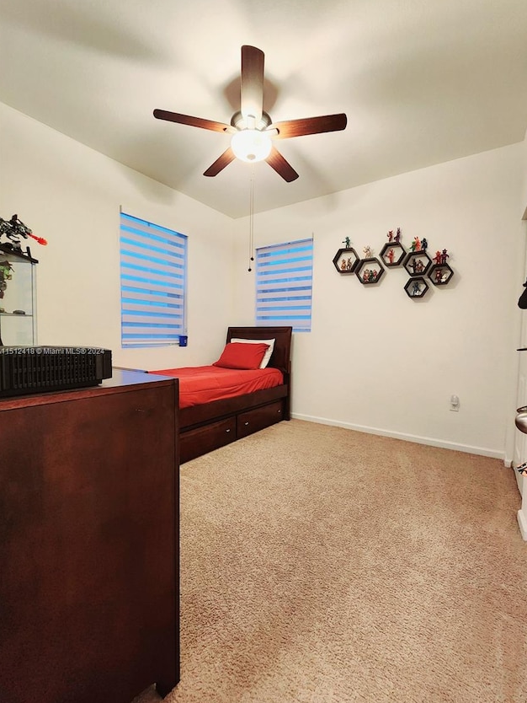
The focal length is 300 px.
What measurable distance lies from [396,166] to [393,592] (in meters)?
3.31

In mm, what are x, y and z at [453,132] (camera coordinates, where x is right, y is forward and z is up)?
(1509, 2395, 1734)

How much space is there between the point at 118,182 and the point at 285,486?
313cm

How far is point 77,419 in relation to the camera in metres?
0.64

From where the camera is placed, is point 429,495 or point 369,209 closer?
point 429,495

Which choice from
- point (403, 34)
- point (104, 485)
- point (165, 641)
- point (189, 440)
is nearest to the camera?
point (104, 485)

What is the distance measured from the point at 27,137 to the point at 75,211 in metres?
0.55

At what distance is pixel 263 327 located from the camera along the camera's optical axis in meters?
3.98

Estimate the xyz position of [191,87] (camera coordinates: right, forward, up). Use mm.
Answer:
(-474, 1996, 1740)

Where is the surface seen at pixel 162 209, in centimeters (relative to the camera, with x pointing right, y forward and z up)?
(-112, 336, 158)

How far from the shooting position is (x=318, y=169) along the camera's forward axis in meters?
2.94

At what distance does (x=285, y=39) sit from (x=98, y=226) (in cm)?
208

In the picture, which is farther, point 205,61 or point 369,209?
point 369,209

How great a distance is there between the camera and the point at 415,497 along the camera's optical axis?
198 cm

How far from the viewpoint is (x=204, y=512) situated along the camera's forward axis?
5.84ft

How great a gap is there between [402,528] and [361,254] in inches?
104

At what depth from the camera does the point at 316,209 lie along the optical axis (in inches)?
142

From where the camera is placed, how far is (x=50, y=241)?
2.47m

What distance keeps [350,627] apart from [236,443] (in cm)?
190

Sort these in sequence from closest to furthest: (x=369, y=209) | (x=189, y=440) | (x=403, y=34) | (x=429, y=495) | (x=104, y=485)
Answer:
(x=104, y=485)
(x=403, y=34)
(x=429, y=495)
(x=189, y=440)
(x=369, y=209)

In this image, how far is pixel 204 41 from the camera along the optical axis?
5.51ft

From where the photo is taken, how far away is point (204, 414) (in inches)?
101

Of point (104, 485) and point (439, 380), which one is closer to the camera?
point (104, 485)
